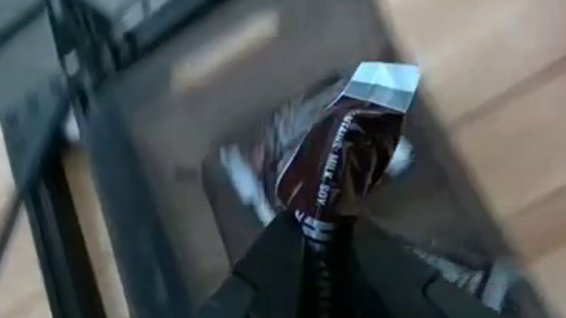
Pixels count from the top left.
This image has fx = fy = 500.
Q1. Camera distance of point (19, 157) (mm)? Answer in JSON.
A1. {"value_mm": 313}

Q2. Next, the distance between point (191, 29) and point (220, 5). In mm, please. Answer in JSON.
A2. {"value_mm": 24}

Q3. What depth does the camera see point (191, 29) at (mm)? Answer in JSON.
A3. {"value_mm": 308}

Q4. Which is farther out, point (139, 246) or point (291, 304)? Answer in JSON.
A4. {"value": "point (139, 246)"}

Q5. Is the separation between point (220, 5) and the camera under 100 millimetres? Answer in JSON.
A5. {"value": false}

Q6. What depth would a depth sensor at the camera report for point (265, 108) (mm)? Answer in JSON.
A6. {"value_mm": 279}

